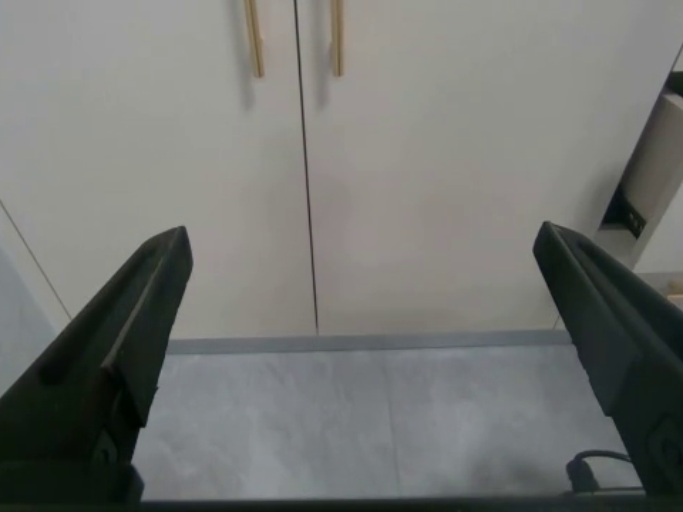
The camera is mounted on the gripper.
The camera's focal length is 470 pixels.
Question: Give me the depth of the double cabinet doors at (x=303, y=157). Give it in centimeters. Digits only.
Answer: 55.6

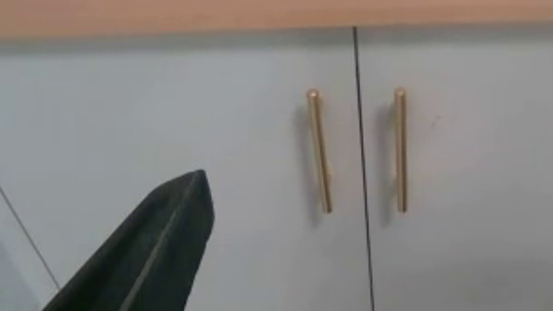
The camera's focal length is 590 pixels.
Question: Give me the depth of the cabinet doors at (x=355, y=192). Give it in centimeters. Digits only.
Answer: 63.2

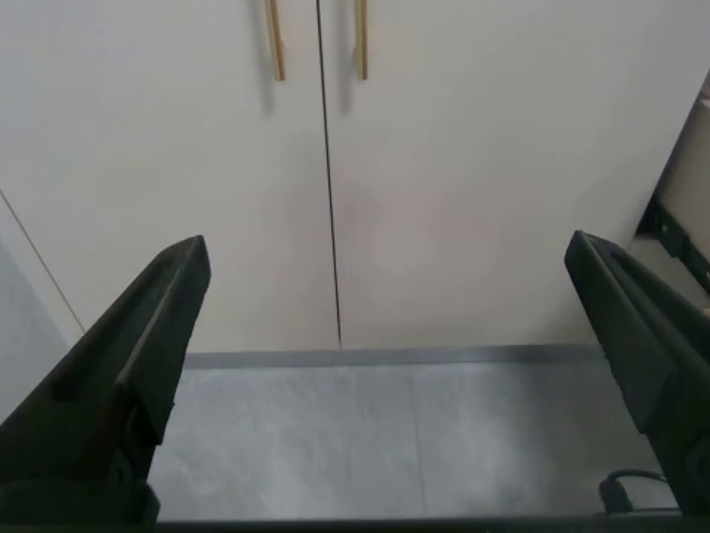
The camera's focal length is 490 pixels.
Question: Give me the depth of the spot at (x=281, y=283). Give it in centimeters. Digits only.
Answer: 68.5

